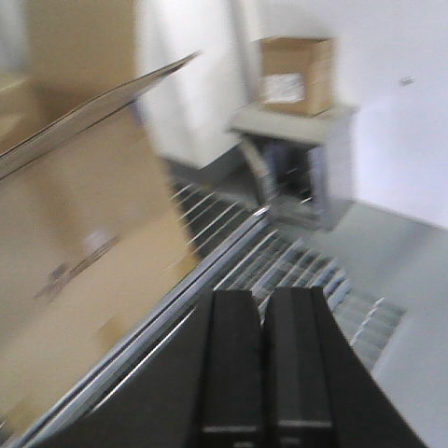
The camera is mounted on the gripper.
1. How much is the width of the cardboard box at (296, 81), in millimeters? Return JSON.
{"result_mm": 214}
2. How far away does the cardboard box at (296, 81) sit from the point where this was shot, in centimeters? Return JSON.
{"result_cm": 134.4}
